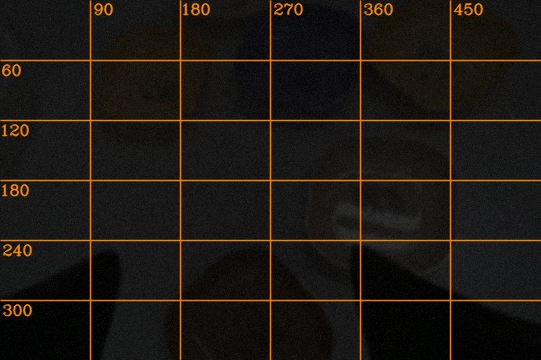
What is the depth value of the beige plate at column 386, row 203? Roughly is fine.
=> Approx. 43cm.
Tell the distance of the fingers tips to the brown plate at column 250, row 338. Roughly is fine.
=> Approx. 28cm.
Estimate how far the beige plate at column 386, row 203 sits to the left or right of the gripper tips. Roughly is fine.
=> 15cm right.
